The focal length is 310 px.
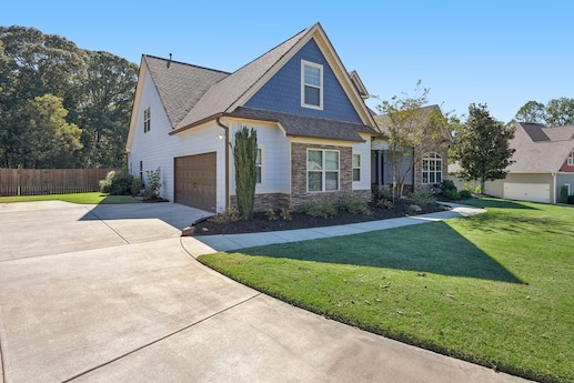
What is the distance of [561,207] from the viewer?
20.5 m

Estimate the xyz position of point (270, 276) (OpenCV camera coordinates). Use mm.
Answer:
(-287, 1419, 5215)

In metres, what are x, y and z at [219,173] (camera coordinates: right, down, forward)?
(-2.48, -0.66, 11.20)

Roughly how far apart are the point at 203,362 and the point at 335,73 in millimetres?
13299

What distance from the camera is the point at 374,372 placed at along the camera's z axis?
2945mm

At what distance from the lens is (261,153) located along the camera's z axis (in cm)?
1144

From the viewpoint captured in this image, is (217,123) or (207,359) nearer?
(207,359)

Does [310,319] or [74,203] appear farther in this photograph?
[74,203]

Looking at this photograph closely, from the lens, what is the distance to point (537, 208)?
19.0 metres

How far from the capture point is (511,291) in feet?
16.0

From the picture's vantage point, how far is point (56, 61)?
31.2 m

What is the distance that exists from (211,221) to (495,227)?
981 cm

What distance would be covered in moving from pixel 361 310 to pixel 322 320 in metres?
0.53

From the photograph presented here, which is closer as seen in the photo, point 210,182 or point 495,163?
point 210,182

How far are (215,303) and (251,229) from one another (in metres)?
4.95

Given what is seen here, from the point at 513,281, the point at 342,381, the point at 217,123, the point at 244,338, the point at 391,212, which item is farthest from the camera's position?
the point at 391,212

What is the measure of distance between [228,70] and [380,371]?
777 inches

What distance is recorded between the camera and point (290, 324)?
3826 mm

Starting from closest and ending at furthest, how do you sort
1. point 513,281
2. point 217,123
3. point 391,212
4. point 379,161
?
point 513,281 → point 217,123 → point 391,212 → point 379,161

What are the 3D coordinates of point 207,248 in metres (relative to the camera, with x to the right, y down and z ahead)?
(-1.88, 1.31, 7.22)

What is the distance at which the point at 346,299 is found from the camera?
14.5 ft

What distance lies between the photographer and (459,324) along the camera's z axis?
3.77 meters

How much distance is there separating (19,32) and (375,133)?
1495 inches
